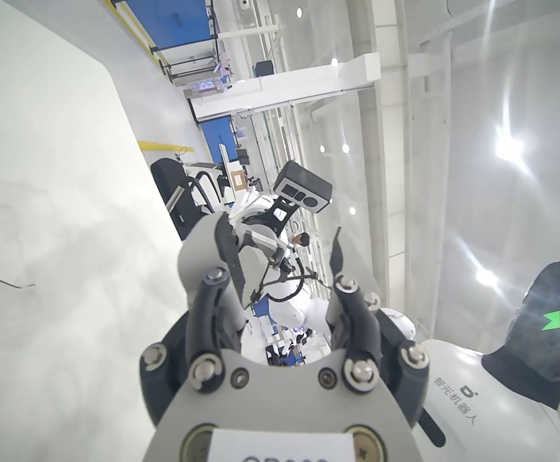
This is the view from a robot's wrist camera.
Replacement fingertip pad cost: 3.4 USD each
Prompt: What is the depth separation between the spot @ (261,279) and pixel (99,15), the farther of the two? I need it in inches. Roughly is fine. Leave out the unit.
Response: 61

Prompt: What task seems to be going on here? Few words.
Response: Unclear, nothing held in the jaws

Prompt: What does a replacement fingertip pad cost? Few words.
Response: 3.4 USD each

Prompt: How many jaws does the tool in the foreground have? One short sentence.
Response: It has two jaws.

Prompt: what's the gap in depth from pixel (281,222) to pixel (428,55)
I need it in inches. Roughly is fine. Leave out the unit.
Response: 97

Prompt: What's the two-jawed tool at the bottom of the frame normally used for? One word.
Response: Gripping

